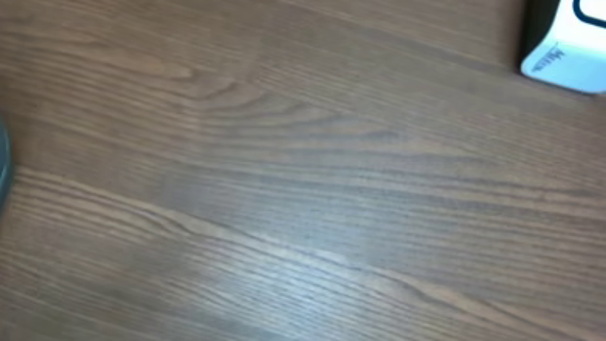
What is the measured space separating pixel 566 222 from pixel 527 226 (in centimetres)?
3.6

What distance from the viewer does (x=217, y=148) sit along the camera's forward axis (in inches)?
16.31

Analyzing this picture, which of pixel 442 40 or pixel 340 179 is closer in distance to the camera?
pixel 340 179

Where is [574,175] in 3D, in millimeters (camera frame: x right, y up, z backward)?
(240, -5, -464)

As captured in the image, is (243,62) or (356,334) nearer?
(356,334)

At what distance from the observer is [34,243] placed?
1.217 ft

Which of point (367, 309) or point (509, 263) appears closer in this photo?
point (367, 309)

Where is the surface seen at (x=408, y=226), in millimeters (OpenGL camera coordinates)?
(87, -47, -425)

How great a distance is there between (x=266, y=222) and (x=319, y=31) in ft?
0.592

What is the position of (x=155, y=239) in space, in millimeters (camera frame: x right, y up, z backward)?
(-117, -55, -387)

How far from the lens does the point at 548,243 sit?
44.2 centimetres

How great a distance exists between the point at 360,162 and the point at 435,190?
0.222 ft

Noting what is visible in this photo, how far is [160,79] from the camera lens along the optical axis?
16.59 inches

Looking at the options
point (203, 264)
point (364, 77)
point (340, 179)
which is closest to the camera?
point (203, 264)

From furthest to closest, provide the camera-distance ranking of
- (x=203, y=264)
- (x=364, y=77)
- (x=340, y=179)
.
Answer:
(x=364, y=77), (x=340, y=179), (x=203, y=264)

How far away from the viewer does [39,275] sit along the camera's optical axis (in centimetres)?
36.5

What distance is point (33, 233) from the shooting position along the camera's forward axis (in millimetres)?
372

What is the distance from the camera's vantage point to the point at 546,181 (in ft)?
1.501

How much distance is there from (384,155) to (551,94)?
173mm

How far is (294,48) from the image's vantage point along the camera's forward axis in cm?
45.0

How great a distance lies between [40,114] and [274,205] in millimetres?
205

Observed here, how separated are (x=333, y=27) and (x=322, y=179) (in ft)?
0.469

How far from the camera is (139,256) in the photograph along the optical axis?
38.1cm
